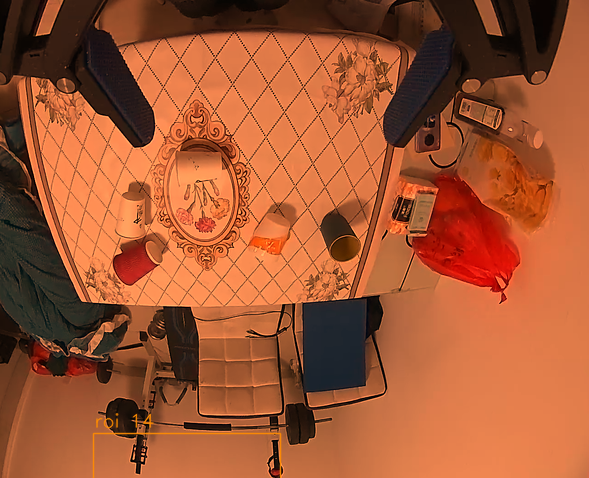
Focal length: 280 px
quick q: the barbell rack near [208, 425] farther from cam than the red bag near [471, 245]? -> yes
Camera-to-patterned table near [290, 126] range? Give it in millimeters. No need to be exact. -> 542 millimetres or so.
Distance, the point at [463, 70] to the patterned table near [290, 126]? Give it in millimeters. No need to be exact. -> The distance is about 509 millimetres.
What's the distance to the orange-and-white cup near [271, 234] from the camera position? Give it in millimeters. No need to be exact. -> Close to 606 millimetres.
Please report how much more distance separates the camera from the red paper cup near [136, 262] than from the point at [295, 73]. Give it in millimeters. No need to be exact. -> Close to 113 millimetres.
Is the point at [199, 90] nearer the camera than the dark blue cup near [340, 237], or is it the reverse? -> It's the point at [199, 90].
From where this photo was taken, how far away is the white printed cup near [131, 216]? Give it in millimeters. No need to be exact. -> Around 531 millimetres.
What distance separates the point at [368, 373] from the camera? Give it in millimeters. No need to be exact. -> Somewhere near 1258 millimetres.
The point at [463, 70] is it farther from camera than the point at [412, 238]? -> no
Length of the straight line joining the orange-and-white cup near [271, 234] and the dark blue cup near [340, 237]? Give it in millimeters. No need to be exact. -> It's about 160 millimetres.
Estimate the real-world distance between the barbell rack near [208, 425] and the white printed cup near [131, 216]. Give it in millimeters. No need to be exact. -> Roughly 1794 millimetres in a straight line.
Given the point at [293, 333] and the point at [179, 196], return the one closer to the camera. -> Looks like the point at [179, 196].
